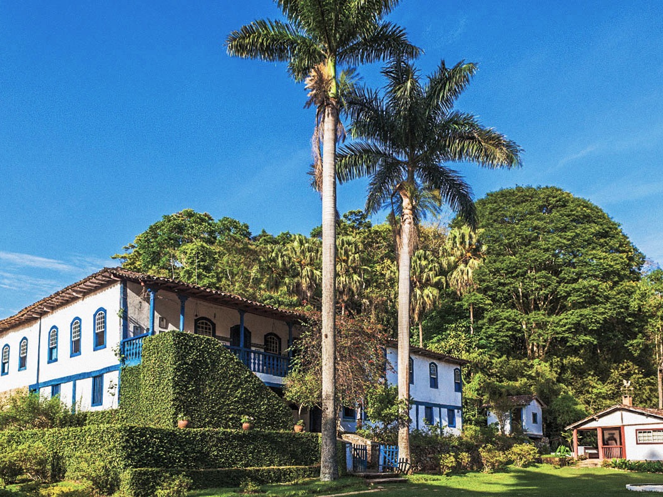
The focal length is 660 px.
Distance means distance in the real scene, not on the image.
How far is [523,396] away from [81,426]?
31835 millimetres

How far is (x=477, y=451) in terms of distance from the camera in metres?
29.4

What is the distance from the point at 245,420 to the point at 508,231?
33.5 metres

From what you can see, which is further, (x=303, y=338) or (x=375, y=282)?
(x=375, y=282)

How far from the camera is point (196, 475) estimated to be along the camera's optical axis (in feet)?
60.1

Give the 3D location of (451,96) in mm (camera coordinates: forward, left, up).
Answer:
(27363, -4900, 6226)

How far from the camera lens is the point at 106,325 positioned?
25.7 m

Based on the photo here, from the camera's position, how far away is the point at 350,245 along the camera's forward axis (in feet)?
140

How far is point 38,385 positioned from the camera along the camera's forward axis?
2979 centimetres

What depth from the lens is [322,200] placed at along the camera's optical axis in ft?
73.9

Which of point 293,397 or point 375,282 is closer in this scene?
point 293,397

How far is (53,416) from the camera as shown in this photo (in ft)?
77.1

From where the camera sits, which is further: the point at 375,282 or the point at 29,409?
the point at 375,282

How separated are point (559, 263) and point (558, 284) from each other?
67.5 inches

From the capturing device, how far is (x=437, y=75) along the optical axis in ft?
89.6

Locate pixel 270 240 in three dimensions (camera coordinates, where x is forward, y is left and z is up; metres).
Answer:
(52.42, 4.85, 0.67)

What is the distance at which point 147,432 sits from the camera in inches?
703

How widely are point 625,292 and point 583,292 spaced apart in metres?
2.85

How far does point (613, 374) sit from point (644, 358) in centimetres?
356

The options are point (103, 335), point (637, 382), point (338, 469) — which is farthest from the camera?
point (637, 382)

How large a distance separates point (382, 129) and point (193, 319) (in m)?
11.0

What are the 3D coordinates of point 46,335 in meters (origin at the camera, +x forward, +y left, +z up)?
(29.93, 12.93, -3.93)

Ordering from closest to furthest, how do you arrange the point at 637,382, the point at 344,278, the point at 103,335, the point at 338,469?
the point at 338,469 < the point at 103,335 < the point at 344,278 < the point at 637,382
